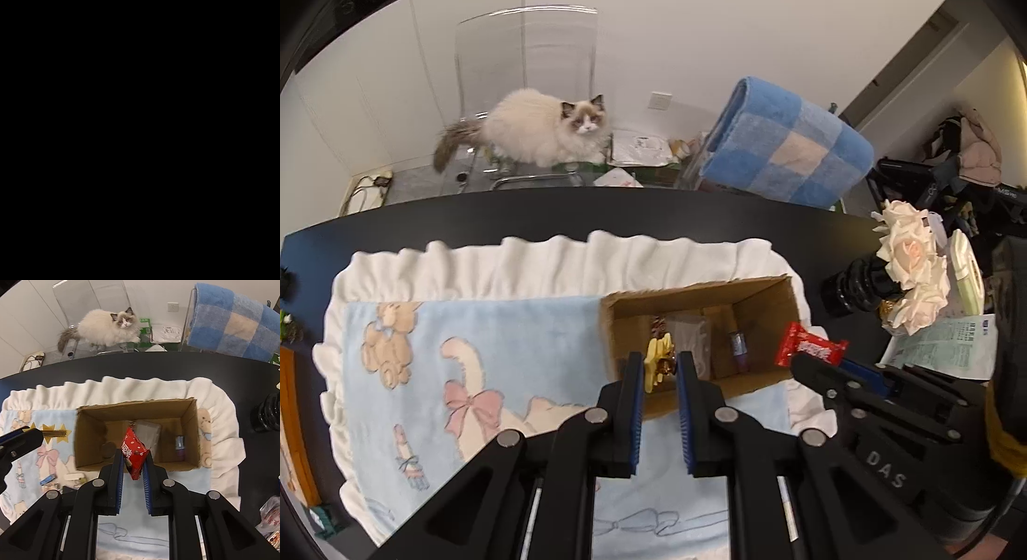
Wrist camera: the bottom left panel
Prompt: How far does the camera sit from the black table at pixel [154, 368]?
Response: The depth is 0.391 m.

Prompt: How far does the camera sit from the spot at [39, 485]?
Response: The depth is 0.354 m.

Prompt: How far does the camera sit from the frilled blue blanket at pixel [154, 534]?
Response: The depth is 0.292 m.

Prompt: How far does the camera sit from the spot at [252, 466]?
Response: The depth is 0.301 m.

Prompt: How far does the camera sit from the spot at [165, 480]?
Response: The depth is 0.082 m.

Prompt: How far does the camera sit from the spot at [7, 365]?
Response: The depth is 1.240 m.

